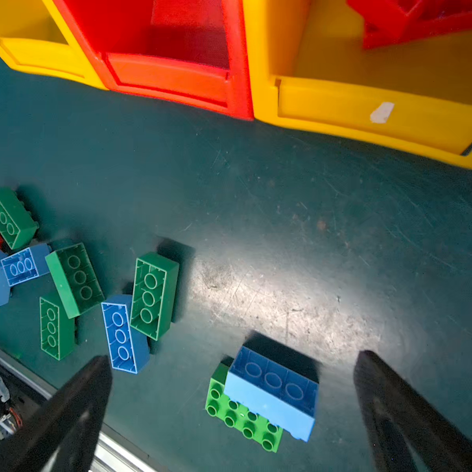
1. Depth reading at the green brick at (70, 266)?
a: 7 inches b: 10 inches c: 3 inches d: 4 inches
b: 10 inches
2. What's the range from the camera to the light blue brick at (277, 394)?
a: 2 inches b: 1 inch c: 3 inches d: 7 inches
d: 7 inches
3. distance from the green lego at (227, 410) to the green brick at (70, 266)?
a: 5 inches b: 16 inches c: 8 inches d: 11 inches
c: 8 inches
